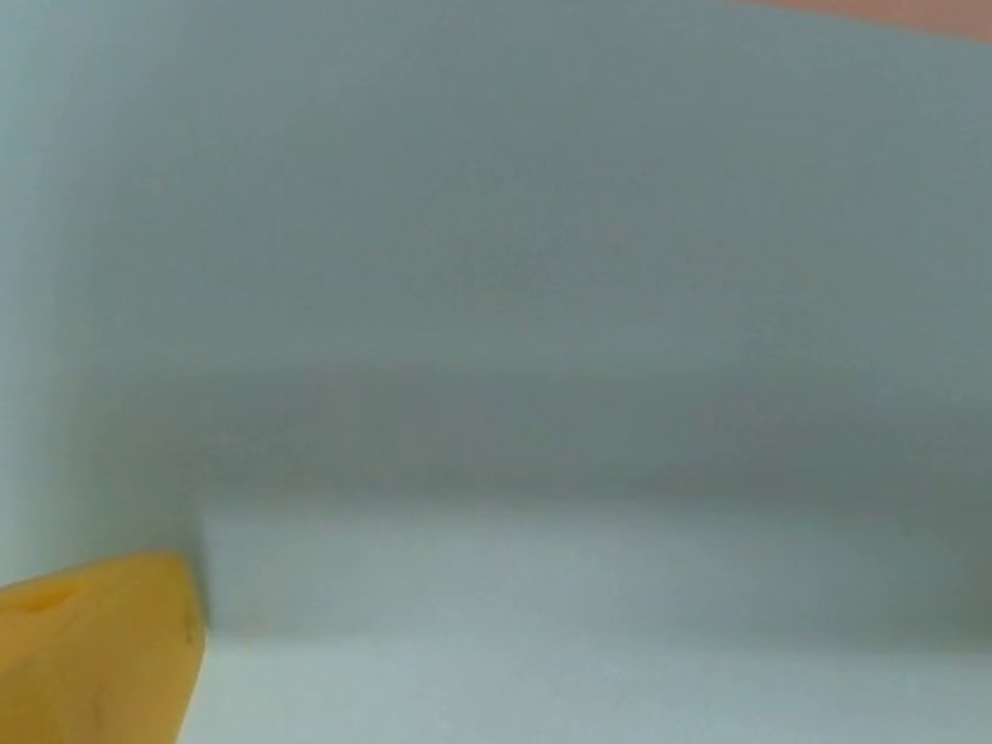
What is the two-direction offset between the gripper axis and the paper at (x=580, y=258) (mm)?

5 left / 34 up

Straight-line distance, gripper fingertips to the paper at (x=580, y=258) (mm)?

35

